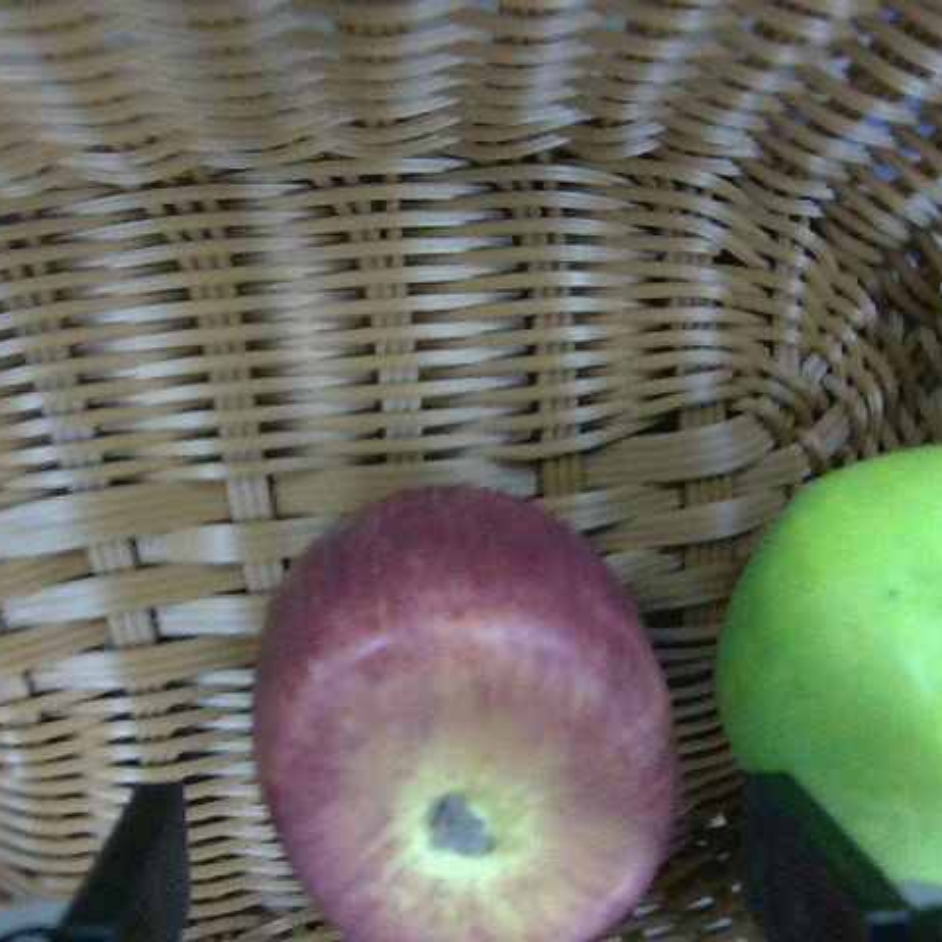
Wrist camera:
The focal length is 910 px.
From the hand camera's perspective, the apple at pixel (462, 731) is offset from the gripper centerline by 0.02 metres up.
